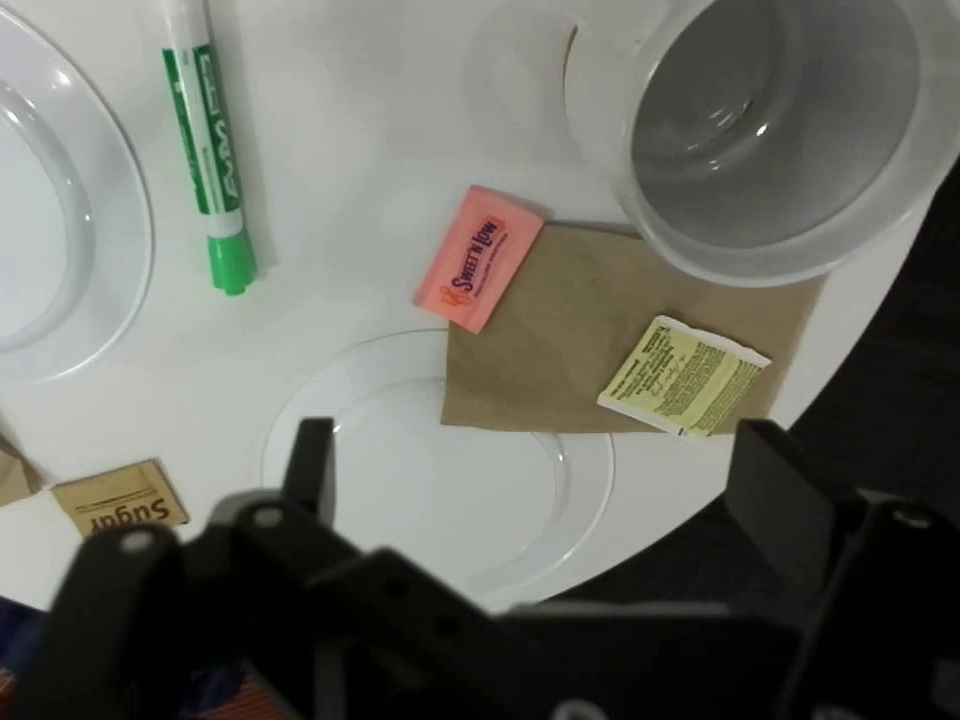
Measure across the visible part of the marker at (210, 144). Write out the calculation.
Real span ≈ 1.9 cm
Opposite edges: (184, 150), (232, 141)
Apparent span = sqrt((232 - 184)^2 + (150 - 141)^2) = 49 px
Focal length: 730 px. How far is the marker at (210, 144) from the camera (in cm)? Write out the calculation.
Distance = focal length * real span / apparent span = 730 * 1.9 / 49 = 28.3 cm
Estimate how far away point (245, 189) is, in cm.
31.2
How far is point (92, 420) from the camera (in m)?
0.376
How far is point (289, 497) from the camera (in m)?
0.123
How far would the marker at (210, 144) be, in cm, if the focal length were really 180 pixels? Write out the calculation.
Distance = focal length * real span / apparent span = 180 * 1.9 / 49 = 7.0 cm
